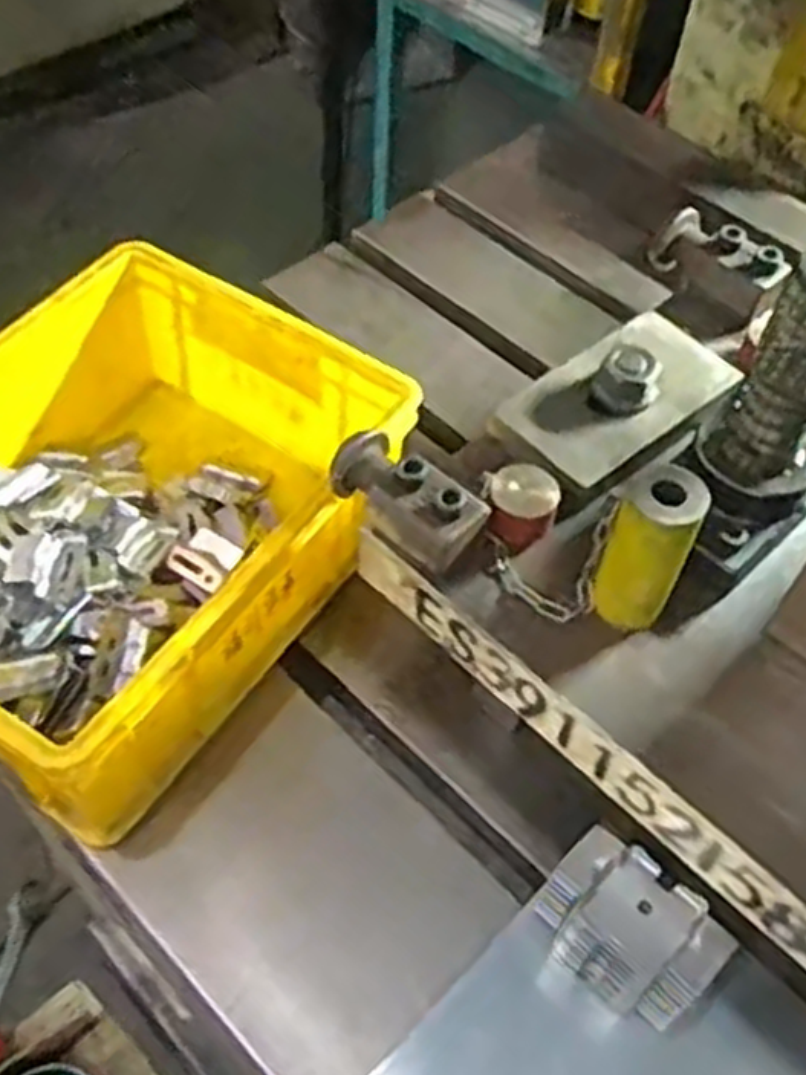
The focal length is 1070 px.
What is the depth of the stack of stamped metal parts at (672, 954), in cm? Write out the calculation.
Opposite edges: (553, 870), (703, 994)
Real size ≈ 10.5 cm
Size in the image = √((703 − 553)² + (994 − 870)²) = 195 px
Depth = focal length × real size ÷ size in the image = 1070 × 10.5 ÷ 195 = 57.6 cm
